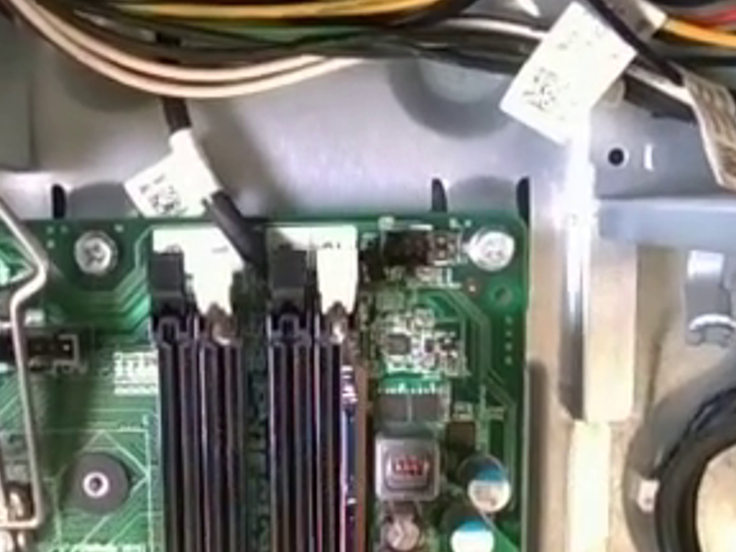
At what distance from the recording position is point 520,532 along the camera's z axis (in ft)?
0.63

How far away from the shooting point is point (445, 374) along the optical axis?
18.7cm

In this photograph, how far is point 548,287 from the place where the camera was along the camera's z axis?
195 mm

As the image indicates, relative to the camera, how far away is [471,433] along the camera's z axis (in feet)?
0.62

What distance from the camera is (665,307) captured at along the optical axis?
0.666ft

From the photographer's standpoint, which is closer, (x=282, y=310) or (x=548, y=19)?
(x=282, y=310)

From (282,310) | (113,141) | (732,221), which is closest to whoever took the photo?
(732,221)

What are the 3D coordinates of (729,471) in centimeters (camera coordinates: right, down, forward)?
(7.3, 4.0, 20.9)

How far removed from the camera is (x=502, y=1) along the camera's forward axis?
0.19m

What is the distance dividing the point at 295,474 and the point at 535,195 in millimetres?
69

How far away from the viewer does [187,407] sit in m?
0.18

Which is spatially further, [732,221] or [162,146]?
[162,146]

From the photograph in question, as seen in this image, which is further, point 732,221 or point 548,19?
point 548,19

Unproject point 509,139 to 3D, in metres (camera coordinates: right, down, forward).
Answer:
(0.026, -0.025, 0.195)

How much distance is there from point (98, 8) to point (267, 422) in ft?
0.25

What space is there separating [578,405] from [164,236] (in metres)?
0.08

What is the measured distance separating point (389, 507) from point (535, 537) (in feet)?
0.12

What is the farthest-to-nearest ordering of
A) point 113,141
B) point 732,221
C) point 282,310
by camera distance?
point 113,141
point 282,310
point 732,221

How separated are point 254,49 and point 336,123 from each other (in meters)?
0.02

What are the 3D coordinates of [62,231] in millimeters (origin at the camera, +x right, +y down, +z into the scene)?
(-55, -8, 180)

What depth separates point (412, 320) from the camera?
186 mm

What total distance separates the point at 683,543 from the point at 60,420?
124mm

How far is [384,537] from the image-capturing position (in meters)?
0.18
